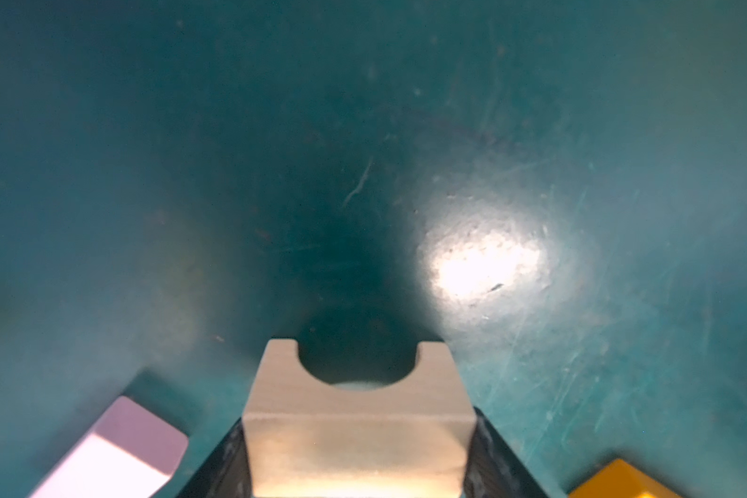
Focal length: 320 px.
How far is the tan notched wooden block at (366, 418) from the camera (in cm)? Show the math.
Real size ~ 5.5 cm
Edge pixels: (242, 418), (476, 418)
Apparent size = 476 - 242 = 234 px
Depth = focal length * real size / apparent size = 320 * 5.5 / 234 = 7.5 cm
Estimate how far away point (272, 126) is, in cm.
7.9
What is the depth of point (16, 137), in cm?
7.9
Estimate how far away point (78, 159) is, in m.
0.082
